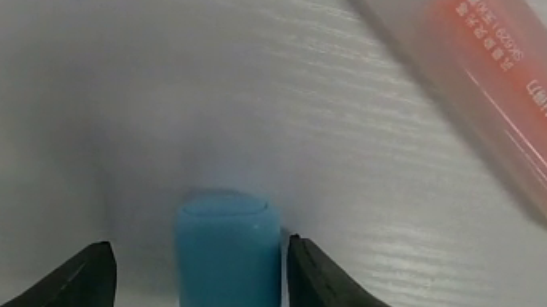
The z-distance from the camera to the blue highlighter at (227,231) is 0.140 m.
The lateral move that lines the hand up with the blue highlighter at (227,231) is 0.006 m to the right.
